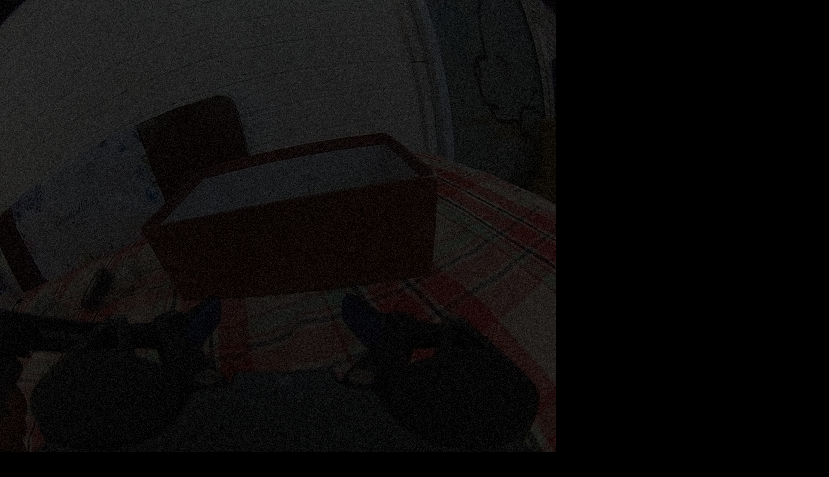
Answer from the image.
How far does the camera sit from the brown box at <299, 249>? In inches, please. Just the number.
8.4
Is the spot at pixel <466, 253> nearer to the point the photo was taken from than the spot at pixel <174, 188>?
yes
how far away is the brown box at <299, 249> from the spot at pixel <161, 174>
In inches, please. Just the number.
15.5
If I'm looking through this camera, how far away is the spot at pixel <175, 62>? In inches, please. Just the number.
15.7
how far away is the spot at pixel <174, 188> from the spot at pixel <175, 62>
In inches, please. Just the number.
10.7
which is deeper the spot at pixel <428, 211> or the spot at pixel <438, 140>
spot at pixel <438, 140>
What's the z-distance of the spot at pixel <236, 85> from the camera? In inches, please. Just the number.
17.7
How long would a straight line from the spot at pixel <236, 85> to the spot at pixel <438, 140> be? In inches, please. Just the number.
20.7
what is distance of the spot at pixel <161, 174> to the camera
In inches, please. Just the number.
18.6
